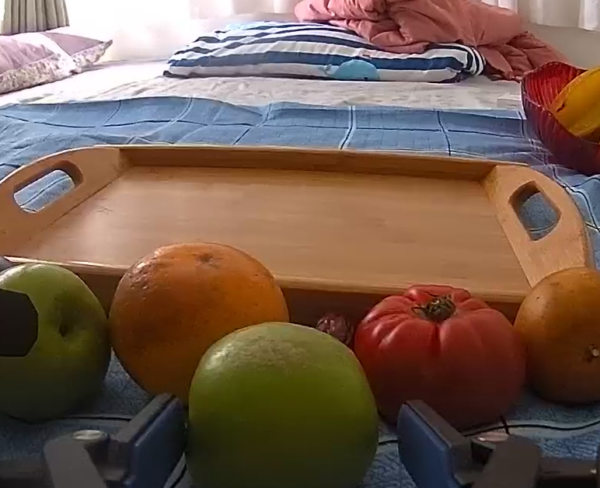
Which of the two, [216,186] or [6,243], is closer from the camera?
[6,243]

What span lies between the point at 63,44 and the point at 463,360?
178.1 cm

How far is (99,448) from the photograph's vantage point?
0.092 meters

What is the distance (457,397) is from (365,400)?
0.150ft

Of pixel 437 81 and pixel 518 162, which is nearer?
pixel 518 162

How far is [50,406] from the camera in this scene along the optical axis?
18.8 centimetres

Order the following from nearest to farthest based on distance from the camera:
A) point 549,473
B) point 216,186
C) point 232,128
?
point 549,473, point 216,186, point 232,128

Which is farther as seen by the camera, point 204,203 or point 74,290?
point 204,203

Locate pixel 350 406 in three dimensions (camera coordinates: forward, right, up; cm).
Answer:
(14.8, 1.3, -4.2)

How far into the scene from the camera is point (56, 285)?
0.647 ft

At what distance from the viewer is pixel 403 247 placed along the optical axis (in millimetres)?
335

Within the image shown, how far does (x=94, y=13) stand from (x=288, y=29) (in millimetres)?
849

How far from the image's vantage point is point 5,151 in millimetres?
593

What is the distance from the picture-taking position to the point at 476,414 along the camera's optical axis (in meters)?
0.183

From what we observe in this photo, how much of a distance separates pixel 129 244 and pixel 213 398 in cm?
21.4

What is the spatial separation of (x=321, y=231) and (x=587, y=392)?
0.203 meters

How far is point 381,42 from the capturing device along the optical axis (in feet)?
3.963

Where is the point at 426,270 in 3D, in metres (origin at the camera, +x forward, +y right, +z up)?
(0.309, 0.068, -0.014)

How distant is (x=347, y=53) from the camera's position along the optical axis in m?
1.208

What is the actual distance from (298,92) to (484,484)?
3.302 feet

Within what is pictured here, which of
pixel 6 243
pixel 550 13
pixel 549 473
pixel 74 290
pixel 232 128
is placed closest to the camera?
pixel 549 473

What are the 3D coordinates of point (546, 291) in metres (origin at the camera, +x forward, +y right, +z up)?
(0.207, 0.094, -0.018)

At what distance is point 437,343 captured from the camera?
0.614 ft
